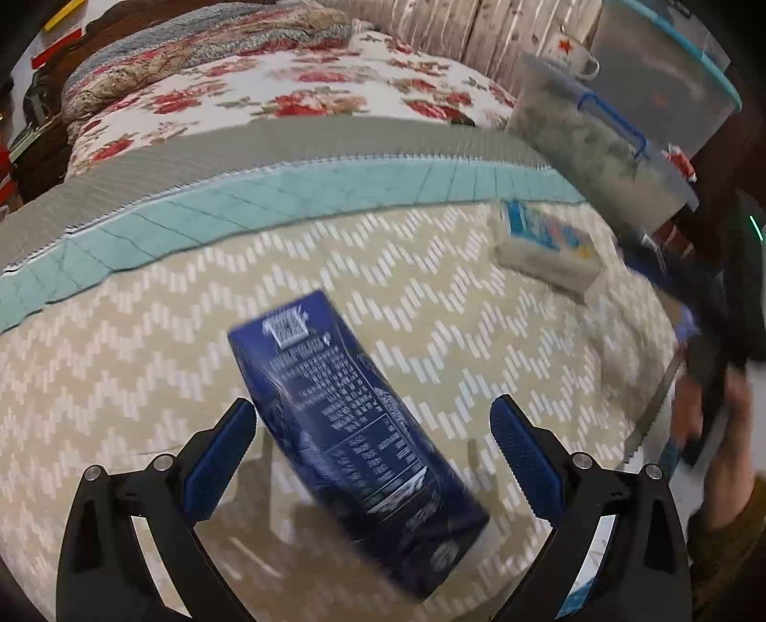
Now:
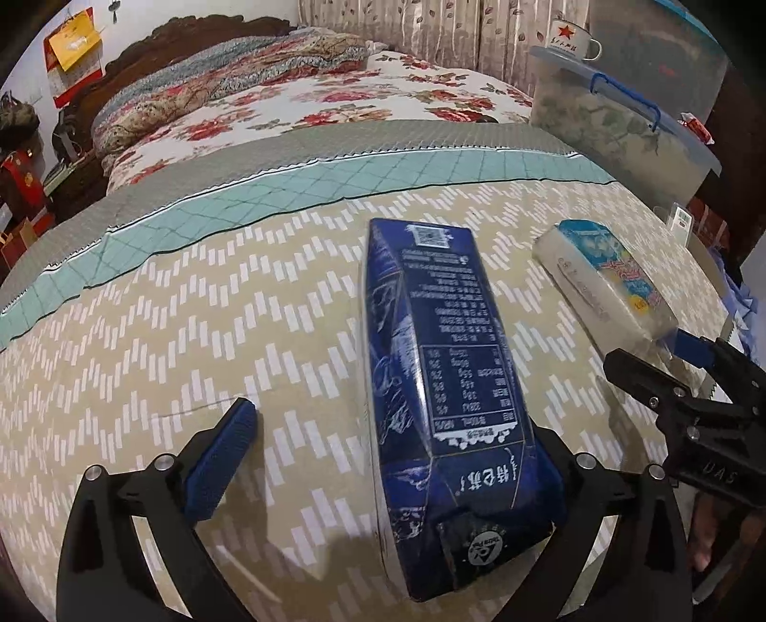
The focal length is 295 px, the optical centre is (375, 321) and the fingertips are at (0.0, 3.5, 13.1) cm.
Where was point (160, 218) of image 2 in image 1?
[119, 223]
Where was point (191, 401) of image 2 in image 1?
[169, 439]
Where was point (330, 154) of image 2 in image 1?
[296, 157]
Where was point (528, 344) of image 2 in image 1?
[472, 391]
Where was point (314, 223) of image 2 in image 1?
[276, 248]
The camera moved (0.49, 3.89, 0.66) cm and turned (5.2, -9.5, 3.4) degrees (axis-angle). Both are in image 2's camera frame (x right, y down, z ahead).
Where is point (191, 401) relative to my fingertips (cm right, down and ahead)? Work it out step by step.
In image 1: (169, 439)
Lens distortion: too large to triangulate
Estimated depth ~ 11.5 cm
Right of the camera ~ -8.6 cm
Down from the camera ~ 3.7 cm
From the fingertips = (right, down, depth) - fingertips = (-8.6, 3.7, 11.5) - (0.0, 3.5, 13.1) = (-8.6, 0.2, -1.6) cm
Between the fingers? no
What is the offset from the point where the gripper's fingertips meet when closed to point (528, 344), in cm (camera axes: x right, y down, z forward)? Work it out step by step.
In image 1: (472, 391)
Lens distortion: large, but it has little effect on this depth
With the camera's turn undone = (472, 391) rotated by (-5.2, 9.5, -3.4) degrees = (539, 418)
Parallax in y = 418 - 344 = 74 px
Pixels from centre = 418 - 321 = 97 px
Depth = (focal length * move down - pixels from centre * move ahead) / parallax = (295 * 3.89 - 97 * 0.66) / 74 = (1147.55 - 64.02) / 74 = 1083.53 / 74 = 14.6 cm
Right of the camera ~ 8.3 cm
Down from the camera ~ 1.2 cm
From the fingertips = (right, down, depth) - fingertips = (8.3, 1.2, 14.6) - (0.0, 3.5, 13.1) = (8.3, -2.3, 1.5) cm
Between the fingers? no
